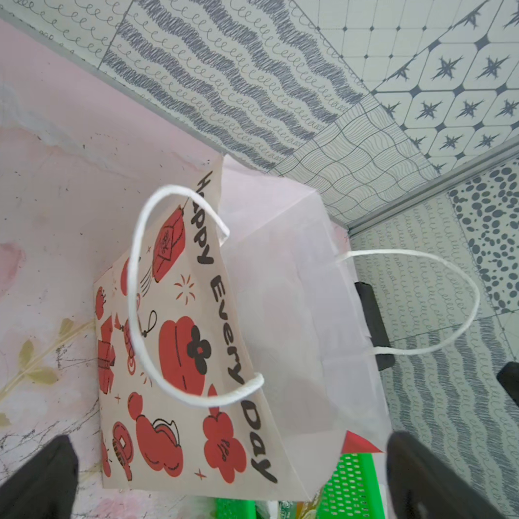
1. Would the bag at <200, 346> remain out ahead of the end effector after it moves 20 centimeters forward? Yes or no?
No.
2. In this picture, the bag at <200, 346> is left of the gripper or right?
left
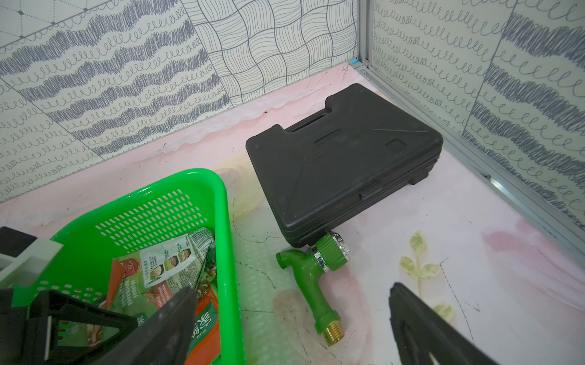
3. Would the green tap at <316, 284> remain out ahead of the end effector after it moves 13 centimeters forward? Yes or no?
No.
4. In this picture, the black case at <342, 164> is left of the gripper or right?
right
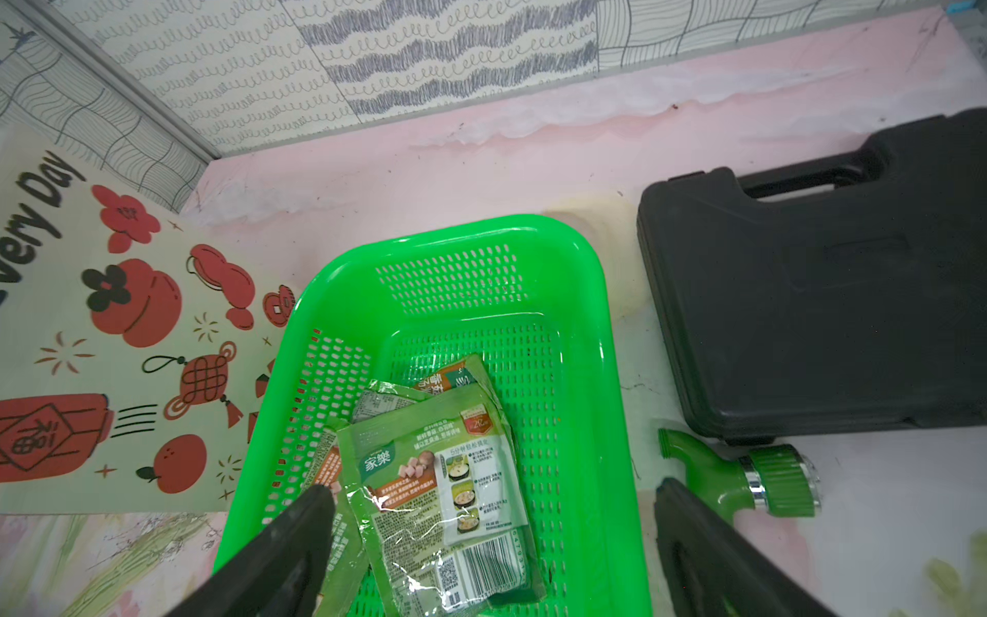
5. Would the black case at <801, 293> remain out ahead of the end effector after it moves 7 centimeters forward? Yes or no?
Yes.
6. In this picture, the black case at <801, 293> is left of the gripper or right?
right
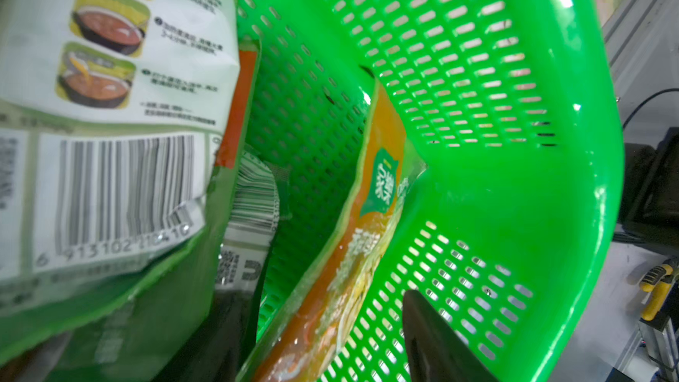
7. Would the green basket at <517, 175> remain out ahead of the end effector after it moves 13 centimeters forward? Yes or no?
No.
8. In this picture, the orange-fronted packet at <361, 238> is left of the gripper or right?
right
